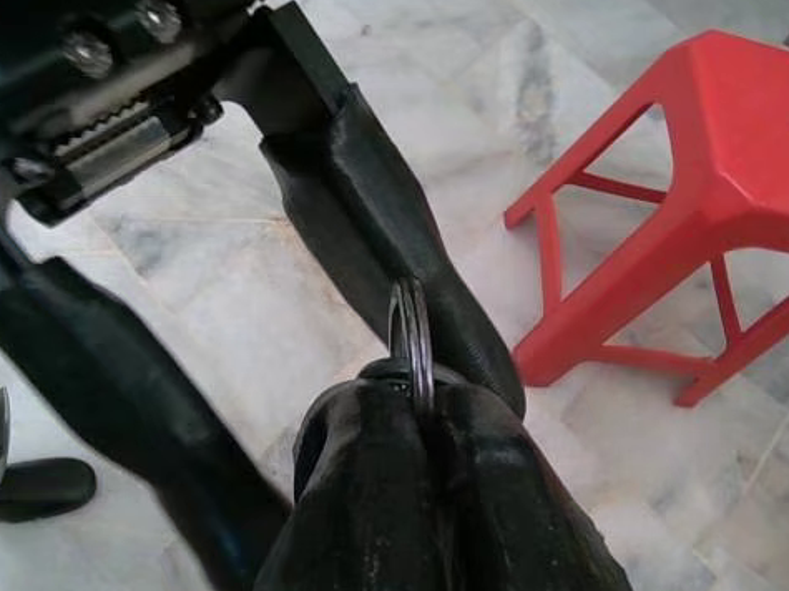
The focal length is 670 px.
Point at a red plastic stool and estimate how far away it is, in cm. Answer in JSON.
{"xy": [783, 153], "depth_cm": 71.9}
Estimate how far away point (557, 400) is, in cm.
100.2
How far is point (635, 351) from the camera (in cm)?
92.2
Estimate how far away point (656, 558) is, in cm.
94.6
